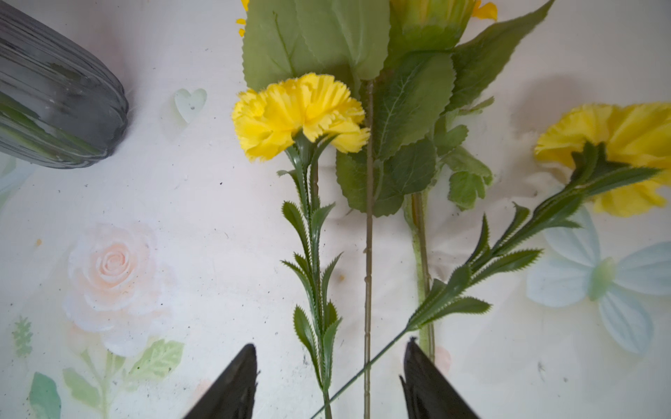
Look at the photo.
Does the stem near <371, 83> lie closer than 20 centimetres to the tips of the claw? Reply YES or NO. YES.
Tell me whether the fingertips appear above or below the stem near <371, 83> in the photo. Below.
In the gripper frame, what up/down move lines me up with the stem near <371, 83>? Up by 9.3 centimetres.
